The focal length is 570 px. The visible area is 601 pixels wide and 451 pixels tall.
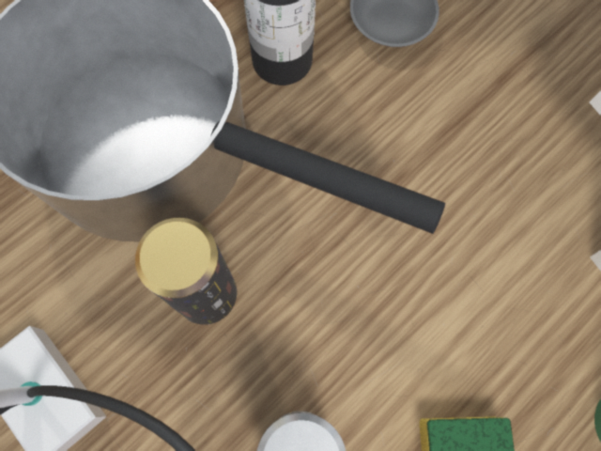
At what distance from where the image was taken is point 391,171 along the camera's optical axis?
1.719ft

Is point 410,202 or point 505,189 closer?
point 410,202

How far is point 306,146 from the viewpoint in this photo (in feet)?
1.742

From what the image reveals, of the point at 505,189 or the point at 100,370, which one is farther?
the point at 505,189

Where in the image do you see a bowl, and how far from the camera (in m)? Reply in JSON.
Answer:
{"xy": [394, 20], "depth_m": 0.569}

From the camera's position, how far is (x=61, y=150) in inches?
20.59

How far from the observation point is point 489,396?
0.464 metres

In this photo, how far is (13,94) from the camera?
1.561 feet

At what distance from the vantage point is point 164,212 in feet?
1.466

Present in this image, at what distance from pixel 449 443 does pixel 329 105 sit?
0.314 metres

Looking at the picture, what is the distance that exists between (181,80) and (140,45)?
5.1cm

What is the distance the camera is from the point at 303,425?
33.0 centimetres

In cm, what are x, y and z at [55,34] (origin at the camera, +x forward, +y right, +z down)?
(48.9, -21.1, -16.5)

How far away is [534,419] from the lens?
1.506 feet

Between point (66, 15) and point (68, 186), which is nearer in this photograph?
point (66, 15)

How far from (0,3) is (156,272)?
0.400 m

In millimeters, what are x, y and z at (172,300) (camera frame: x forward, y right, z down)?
(365, -83, 48)

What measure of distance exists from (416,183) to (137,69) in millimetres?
289
